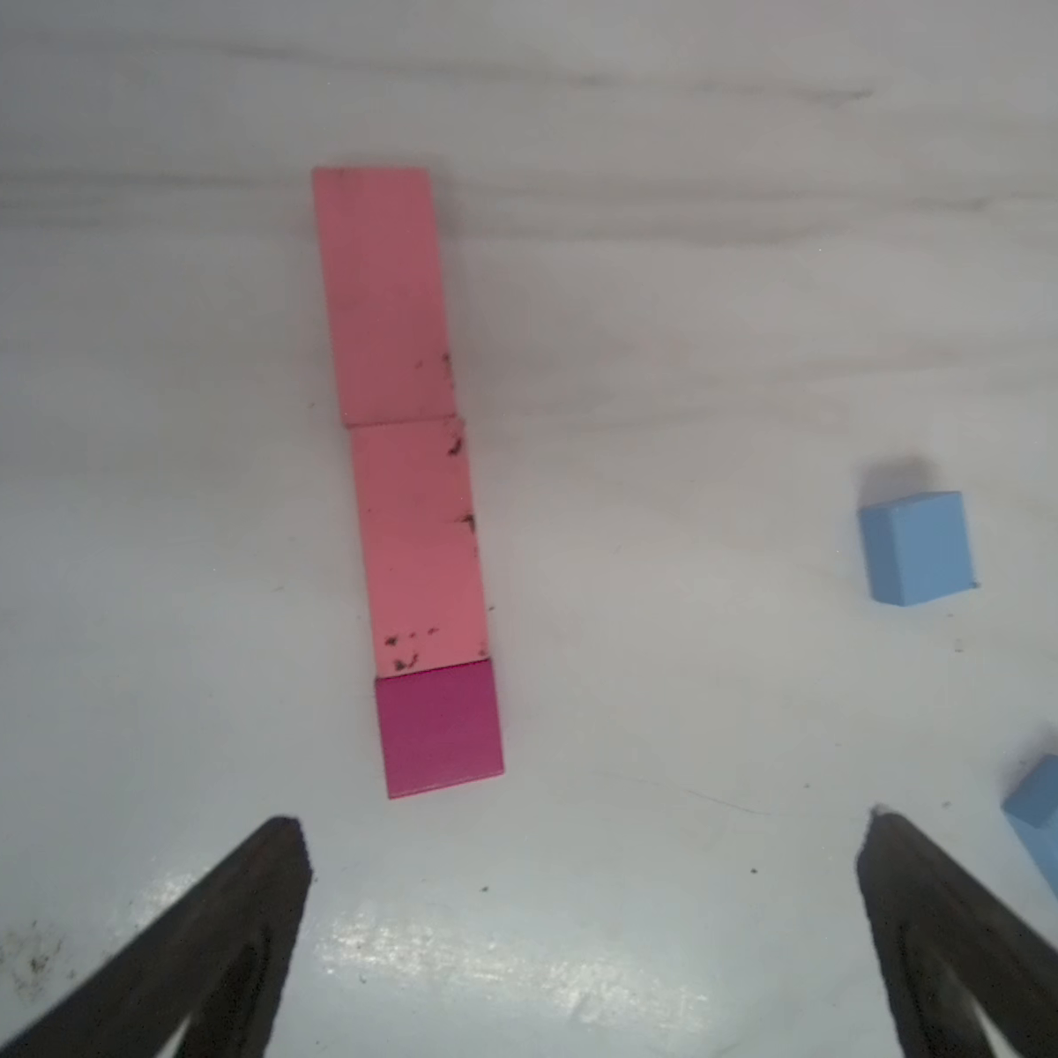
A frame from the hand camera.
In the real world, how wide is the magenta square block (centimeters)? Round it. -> About 3 centimetres
